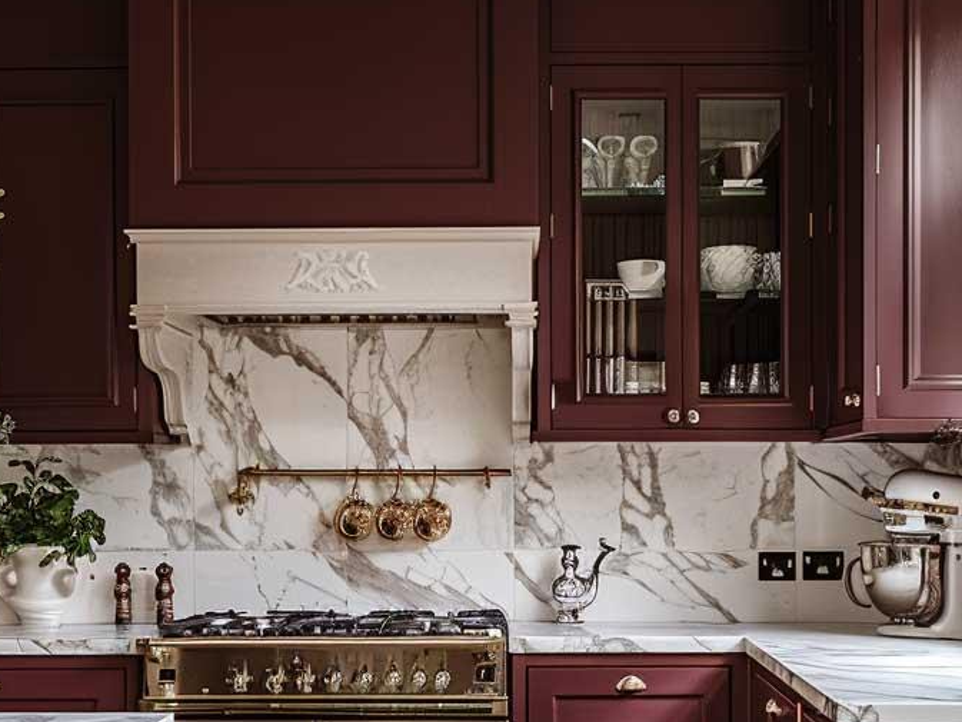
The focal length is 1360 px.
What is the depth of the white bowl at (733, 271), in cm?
363.3
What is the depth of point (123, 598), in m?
3.885
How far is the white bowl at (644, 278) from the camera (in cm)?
362.7
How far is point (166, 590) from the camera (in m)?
3.875
